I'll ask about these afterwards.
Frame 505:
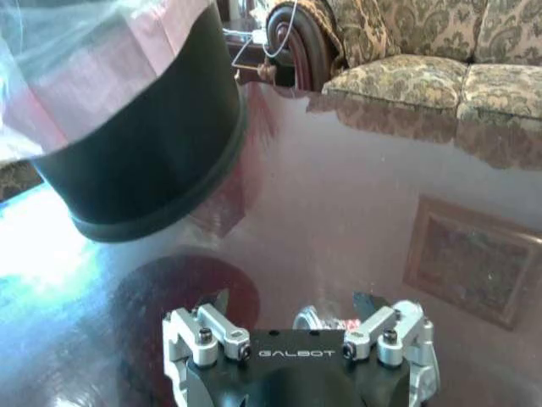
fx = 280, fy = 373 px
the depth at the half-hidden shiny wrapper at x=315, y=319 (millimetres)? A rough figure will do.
294

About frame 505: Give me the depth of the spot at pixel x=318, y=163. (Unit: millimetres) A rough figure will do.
548

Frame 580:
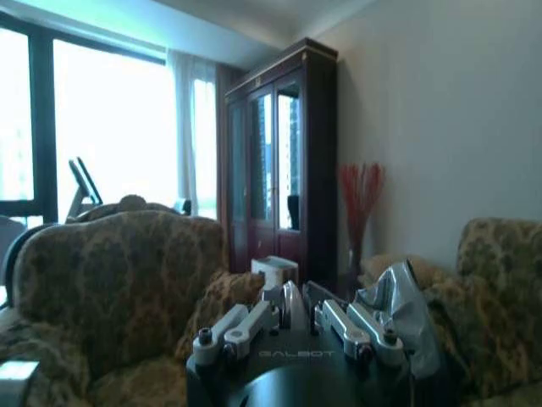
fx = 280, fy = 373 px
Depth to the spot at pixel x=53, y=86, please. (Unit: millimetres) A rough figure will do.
2853

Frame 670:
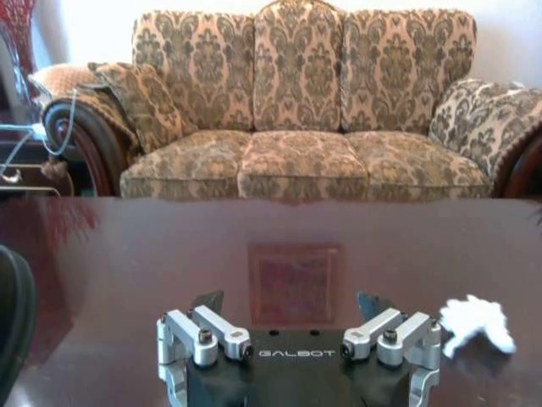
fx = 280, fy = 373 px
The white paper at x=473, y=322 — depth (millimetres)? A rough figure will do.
420

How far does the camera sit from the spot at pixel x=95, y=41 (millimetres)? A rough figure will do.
1982

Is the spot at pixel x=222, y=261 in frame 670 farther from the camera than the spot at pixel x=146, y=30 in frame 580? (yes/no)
no

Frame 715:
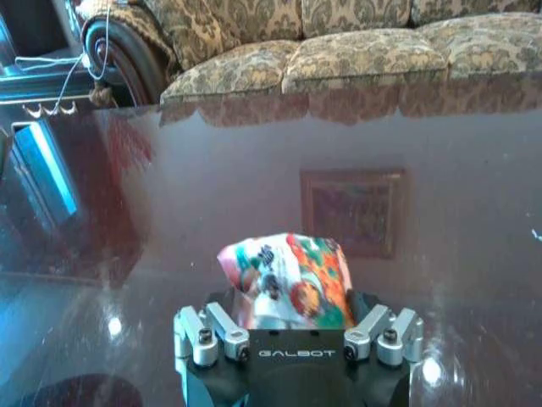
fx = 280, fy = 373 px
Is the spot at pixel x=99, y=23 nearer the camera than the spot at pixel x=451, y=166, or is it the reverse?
spot at pixel x=451, y=166

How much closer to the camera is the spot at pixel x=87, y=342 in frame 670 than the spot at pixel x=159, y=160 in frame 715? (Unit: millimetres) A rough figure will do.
85

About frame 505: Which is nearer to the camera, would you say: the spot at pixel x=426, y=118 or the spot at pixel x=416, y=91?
spot at pixel x=426, y=118

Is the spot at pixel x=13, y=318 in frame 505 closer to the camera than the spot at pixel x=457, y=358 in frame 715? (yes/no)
no

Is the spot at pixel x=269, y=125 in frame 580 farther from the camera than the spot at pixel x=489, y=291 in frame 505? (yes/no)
yes

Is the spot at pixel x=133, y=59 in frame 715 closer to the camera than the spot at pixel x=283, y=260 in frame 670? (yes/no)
no

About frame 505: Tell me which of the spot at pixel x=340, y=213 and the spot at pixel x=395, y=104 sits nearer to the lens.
spot at pixel x=340, y=213

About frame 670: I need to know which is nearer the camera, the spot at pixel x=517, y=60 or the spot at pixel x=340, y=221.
spot at pixel x=340, y=221

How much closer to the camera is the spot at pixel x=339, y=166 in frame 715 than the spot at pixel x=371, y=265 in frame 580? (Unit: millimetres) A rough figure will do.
1499

